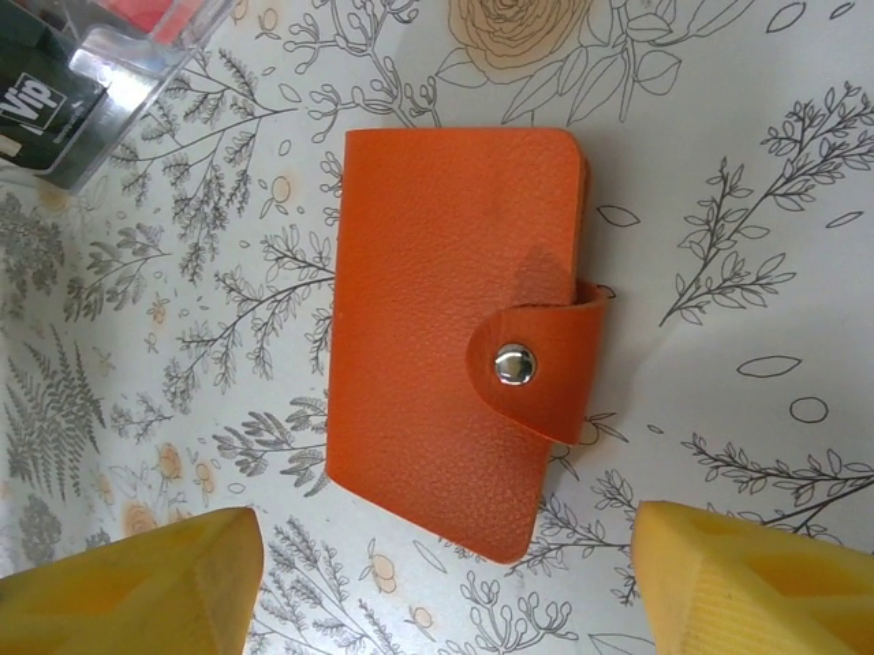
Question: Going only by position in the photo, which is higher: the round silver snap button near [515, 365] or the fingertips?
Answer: The round silver snap button near [515, 365] is higher in the photo.

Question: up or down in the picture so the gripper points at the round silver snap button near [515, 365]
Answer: Up, as the camera sees it.

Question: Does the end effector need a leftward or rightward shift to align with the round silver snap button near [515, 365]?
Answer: right

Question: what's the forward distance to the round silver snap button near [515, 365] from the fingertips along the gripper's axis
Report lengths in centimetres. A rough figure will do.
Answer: About 3 cm, forward only.

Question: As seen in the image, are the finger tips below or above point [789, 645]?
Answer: In the image, the finger tips are above point [789, 645].

